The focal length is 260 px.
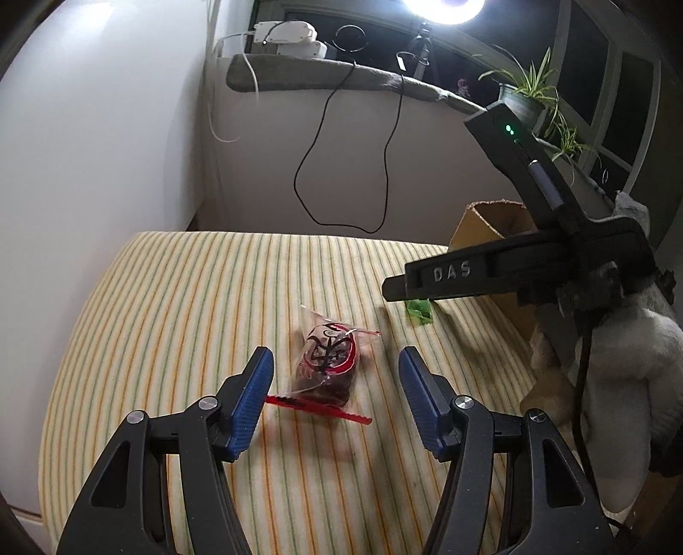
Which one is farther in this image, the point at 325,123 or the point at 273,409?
the point at 325,123

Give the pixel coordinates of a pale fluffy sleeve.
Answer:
[631, 384]

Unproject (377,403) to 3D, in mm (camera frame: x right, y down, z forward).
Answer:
(25, 73, 146)

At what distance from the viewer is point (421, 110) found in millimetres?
426

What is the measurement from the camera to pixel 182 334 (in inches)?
5.96

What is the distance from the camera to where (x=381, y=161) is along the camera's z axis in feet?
1.641

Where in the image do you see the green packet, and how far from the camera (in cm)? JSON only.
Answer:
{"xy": [420, 311], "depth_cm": 20.4}

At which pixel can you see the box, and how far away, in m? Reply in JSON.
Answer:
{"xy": [482, 222], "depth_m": 0.221}

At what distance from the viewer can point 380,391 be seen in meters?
0.152

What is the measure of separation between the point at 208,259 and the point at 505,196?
0.722 metres

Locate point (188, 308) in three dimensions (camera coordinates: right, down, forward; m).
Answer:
(-0.106, 0.018, 0.167)

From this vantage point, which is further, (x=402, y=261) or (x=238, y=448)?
(x=402, y=261)

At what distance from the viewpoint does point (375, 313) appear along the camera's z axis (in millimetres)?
197

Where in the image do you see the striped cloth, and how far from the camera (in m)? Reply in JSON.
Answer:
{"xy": [192, 299], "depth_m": 0.173}

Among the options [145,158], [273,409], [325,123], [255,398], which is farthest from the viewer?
[325,123]

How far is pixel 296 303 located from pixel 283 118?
39.9 centimetres

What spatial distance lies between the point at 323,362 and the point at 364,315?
0.074 metres

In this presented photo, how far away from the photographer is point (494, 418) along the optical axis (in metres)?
0.065

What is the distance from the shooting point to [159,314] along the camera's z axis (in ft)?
0.515

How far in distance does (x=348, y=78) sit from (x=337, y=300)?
16.89 inches

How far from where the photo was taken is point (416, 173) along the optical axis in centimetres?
52.8

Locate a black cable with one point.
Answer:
(385,163)
